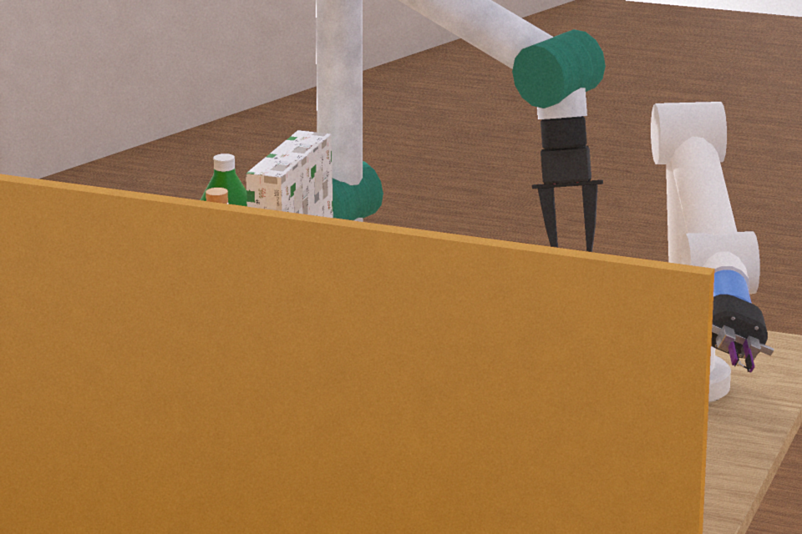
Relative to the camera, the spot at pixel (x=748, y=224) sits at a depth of 6.0 m.
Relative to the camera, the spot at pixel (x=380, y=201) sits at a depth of 3.6 m.
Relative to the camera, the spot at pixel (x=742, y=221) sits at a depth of 6.0 m.
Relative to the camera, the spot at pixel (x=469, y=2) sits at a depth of 3.4 m.
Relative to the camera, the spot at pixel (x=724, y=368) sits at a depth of 3.3 m.
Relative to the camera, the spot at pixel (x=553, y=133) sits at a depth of 3.3 m.
